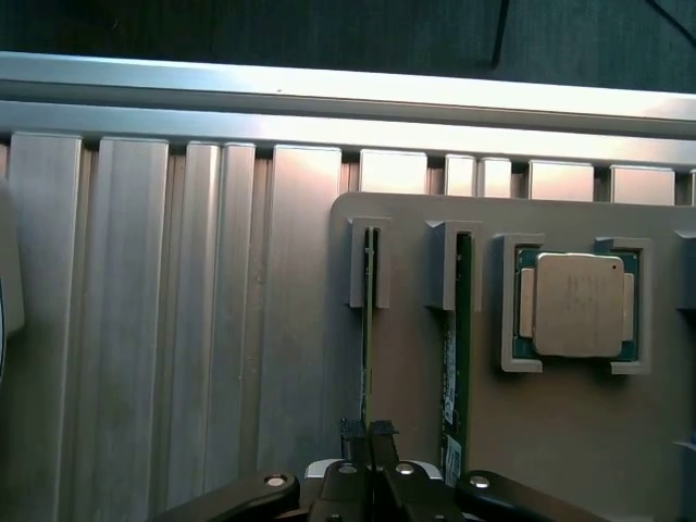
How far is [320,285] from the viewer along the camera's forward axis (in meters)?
0.19

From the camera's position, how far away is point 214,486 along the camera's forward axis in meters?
0.19

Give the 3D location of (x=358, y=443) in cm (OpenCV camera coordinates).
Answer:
(0.3, 4.9, 11.9)

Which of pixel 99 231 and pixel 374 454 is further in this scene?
pixel 99 231

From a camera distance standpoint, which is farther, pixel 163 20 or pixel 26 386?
pixel 163 20

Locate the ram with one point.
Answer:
[368, 325]

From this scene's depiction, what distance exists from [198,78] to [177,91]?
1.1 cm

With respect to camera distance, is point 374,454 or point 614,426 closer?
point 374,454

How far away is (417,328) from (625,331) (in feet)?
0.28

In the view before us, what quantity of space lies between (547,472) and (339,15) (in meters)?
1.13

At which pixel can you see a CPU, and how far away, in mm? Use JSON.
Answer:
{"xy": [575, 306], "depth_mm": 176}

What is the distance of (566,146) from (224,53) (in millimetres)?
1036

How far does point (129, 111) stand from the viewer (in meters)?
0.20

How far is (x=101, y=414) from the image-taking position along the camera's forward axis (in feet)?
0.62

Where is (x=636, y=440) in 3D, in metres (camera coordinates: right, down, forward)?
(0.130, 0.078, 0.190)

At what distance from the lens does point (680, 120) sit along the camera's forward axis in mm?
205

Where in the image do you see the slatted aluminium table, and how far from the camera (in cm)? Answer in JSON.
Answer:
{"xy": [131, 325], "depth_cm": 19.2}

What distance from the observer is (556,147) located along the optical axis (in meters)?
0.20

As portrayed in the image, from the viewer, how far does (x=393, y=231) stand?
19.1 centimetres

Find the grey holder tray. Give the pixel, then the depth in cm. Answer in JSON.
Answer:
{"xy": [543, 457], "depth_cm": 18.8}

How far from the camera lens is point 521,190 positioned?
8.04 inches
